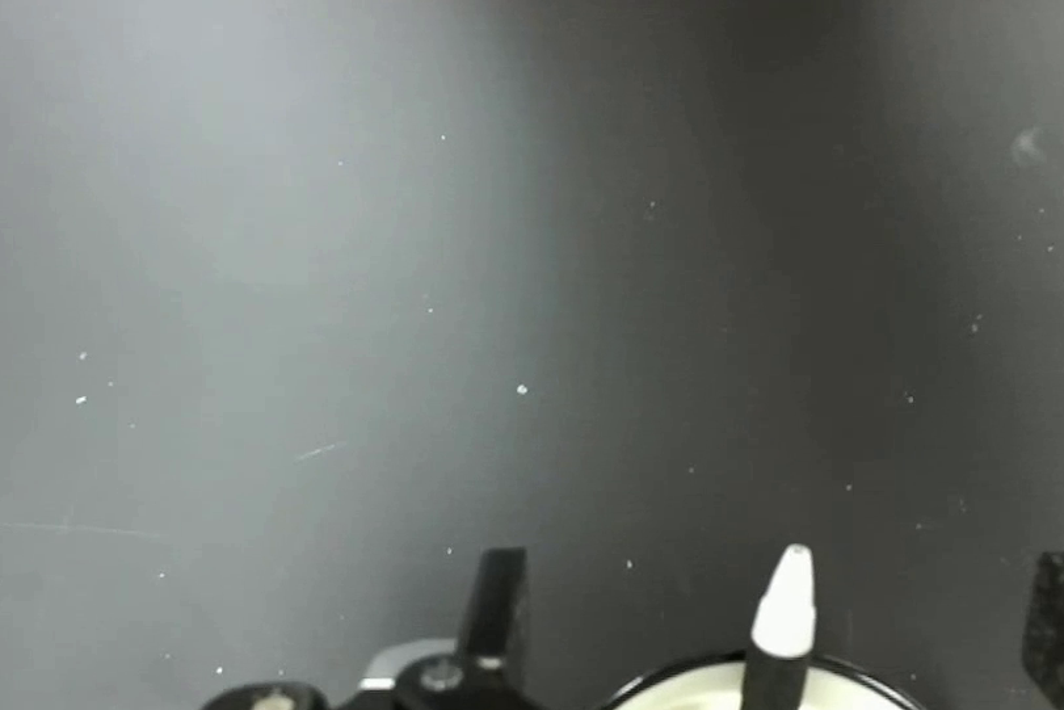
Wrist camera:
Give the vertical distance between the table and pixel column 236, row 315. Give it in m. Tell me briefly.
Its height is 0.000 m.

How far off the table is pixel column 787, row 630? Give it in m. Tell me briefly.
It's 0.104 m up.

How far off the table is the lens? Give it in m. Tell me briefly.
The camera is at 0.265 m.

